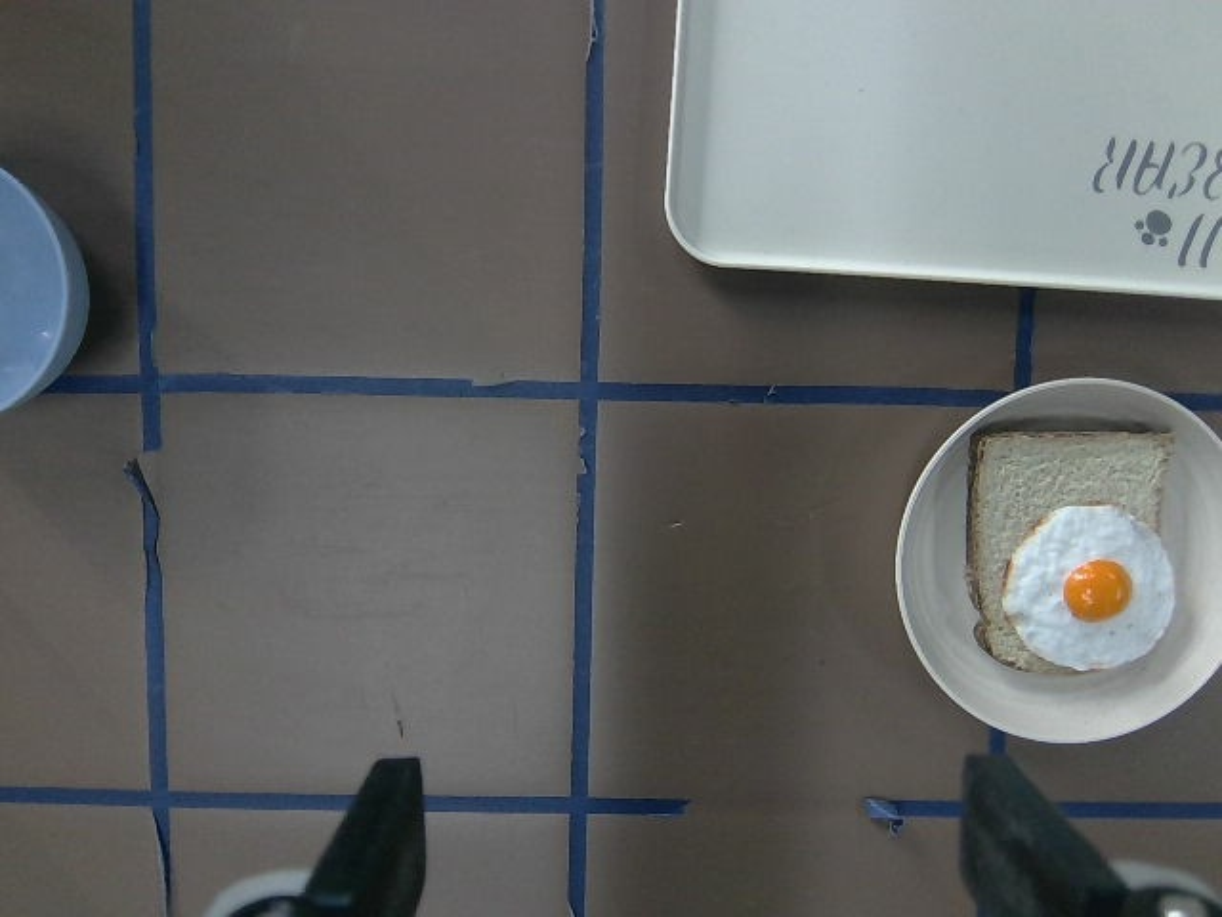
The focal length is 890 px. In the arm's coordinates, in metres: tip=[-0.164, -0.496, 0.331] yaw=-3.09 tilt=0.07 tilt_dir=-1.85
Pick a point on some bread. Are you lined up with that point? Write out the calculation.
Bread: at (1024, 476)
Going straight down, the gripper lands at: (630, 537)
Offset right in the image ≈ 0.211 m
Offset up in the image ≈ 0.030 m
Image right, in the arm's axes = (cos(yaw), sin(yaw)) = (cos(-3.09), sin(-3.09)) = (-0.999, -0.052)
Image up, in the arm's axes = (-sin(yaw), cos(yaw)) = (0.052, -0.999)
Move = offset right × image right + offset up × image up = 0.211 × (-0.999, -0.052) + 0.030 × (0.052, -0.999) = (-0.209, -0.041) m
New position = tip + move = (-0.164, -0.496) + (-0.209, -0.041) = (-0.373, -0.537) m
Distance to move = √((-0.209)² + (-0.041)²) = 0.213 m
Lined up (within 0.02 m)? 0.213 ≥ 0.02, so no
